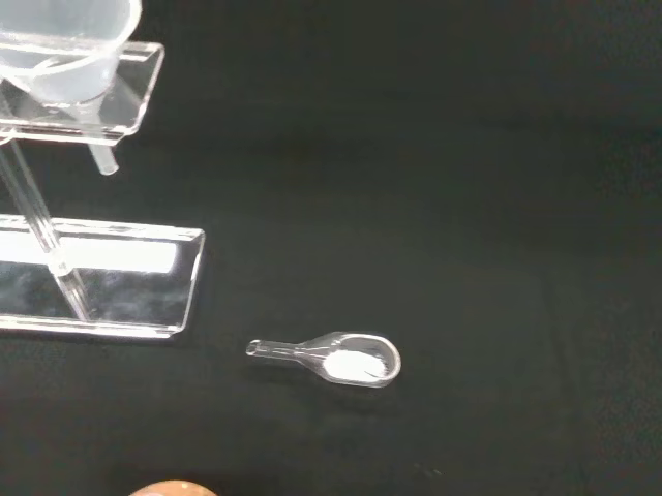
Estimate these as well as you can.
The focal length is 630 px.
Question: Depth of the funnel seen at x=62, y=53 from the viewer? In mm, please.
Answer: 344 mm

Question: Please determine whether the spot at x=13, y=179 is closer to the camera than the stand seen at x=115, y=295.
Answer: Yes

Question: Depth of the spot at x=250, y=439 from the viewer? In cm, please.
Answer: 41.5 cm

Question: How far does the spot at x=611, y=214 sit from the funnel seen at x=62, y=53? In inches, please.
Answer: 17.7 in

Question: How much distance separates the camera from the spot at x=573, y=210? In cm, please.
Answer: 55.7 cm

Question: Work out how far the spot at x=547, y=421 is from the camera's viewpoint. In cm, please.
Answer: 43.5 cm

